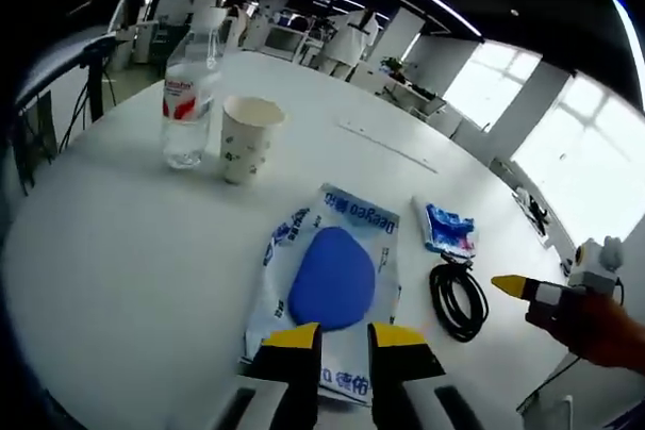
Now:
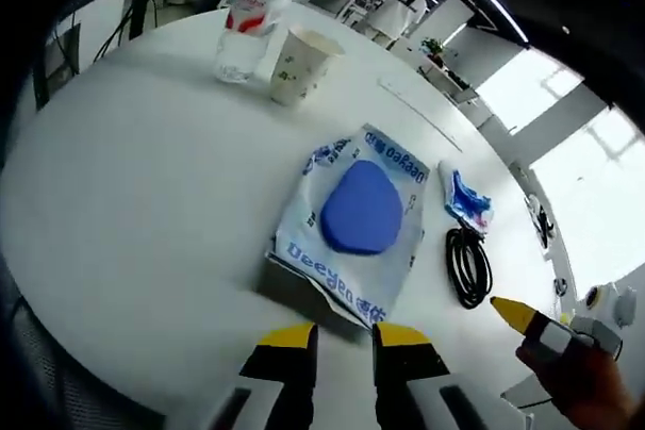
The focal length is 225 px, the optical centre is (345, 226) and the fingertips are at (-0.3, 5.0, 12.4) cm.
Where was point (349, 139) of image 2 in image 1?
[308, 208]
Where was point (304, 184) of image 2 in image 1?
[267, 275]
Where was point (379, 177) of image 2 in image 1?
[345, 240]
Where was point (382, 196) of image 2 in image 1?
[351, 260]
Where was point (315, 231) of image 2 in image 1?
[285, 320]
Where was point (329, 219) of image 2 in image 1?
[297, 305]
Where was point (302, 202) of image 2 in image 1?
[267, 296]
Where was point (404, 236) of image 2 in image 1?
[380, 298]
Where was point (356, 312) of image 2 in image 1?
[337, 388]
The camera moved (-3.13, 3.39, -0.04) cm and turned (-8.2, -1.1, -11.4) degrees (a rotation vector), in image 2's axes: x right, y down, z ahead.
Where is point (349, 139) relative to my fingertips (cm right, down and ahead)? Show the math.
Match in image 1: (308, 208)
Lens distortion: small
Without the rotation = (308, 208) rotated by (8.2, 1.1, 11.4) degrees = (319, 169)
Disparity in x = 319 - 349 = -30 px
Pixels from centre = 319 - 345 = -26 px
Depth = (focal length * move right - pixels from centre * move ahead) / disparity = (225 * (-3.13) - (-26) * (-0.04)) / (-30) = (-704.25 - 1.04) / (-30) = -705.29 / (-30) = 23.5 cm
Right of the camera: about 0.5 cm
Down from the camera: about -9.5 cm
From the fingertips = (right, down, depth) - fingertips = (0.5, -9.5, 23.5) - (-0.3, 5.0, 12.4) = (0.8, -14.5, 11.1) cm
Between the fingers? no
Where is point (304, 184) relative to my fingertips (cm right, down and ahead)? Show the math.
Match in image 1: (267, 275)
Lens distortion: small
Without the rotation = (267, 275) rotated by (8.2, 1.1, 11.4) degrees = (268, 227)
Disparity in y = 227 - 184 = 43 px
Pixels from centre = 227 - 226 = 1 px
Depth = (focal length * move down - pixels from centre * move ahead) / disparity = (225 * 3.39 - 1 * (-0.04)) / 43 = (762.75 - (-0.04)) / 43 = 762.79 / 43 = 17.7 cm
Right of the camera = (x - centre x) * depth / focal length = (304 - 345) * 17.7 / 225 = -3.2 cm
Down from the camera = (y - centre y) * depth / focal length = (184 - 226) * 17.7 / 225 = -3.3 cm
From the fingertips = (right, down, depth) - fingertips = (-3.2, -3.3, 17.7) - (-0.3, 5.0, 12.4) = (-2.9, -8.3, 5.3) cm
Between the fingers? no
